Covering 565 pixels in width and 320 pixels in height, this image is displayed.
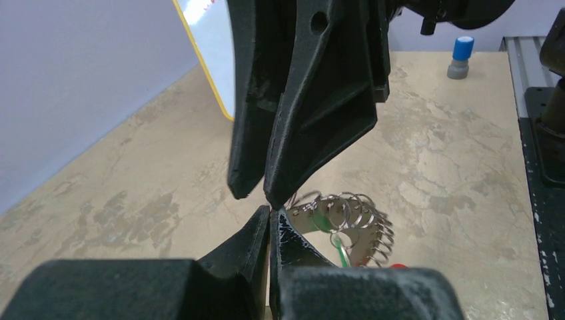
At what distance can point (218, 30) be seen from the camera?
1.507ft

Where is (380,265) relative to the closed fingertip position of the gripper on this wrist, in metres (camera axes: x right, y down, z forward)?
(0.101, 0.077, 0.136)

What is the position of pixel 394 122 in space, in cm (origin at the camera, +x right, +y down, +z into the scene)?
(16.8, -6.3, 44.3)

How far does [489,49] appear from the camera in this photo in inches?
22.78

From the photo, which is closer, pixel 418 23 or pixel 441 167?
pixel 441 167

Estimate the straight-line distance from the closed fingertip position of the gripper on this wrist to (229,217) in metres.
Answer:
0.23

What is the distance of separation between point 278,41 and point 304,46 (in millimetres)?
35

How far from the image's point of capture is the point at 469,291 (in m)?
0.25

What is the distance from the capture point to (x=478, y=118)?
0.41m

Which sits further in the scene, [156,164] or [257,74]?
[156,164]

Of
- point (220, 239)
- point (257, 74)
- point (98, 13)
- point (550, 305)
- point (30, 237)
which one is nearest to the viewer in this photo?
point (257, 74)

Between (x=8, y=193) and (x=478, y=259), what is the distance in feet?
2.29

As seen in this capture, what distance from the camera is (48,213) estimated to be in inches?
17.14

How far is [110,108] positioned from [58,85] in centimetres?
10.4

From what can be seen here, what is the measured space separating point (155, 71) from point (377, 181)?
61.5 centimetres

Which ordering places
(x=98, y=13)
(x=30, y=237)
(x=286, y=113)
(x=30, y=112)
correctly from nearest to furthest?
(x=286, y=113) < (x=30, y=237) < (x=30, y=112) < (x=98, y=13)

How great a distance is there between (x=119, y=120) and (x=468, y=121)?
686 millimetres

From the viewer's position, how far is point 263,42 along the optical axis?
0.461 feet

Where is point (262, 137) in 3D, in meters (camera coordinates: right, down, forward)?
(-0.012, -0.013, 0.146)

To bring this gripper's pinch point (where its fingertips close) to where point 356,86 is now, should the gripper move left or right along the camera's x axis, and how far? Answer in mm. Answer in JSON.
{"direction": "right", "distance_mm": 43}

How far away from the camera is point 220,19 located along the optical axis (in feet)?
1.51

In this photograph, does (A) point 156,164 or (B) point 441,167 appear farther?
(A) point 156,164

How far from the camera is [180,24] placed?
75.1 cm

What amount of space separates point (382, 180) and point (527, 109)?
247mm

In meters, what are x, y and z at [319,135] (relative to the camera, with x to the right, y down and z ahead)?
(0.016, -0.013, 0.137)

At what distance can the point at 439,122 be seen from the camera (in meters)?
0.42

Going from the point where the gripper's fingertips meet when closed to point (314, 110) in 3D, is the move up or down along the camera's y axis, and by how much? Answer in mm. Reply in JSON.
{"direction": "up", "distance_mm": 49}
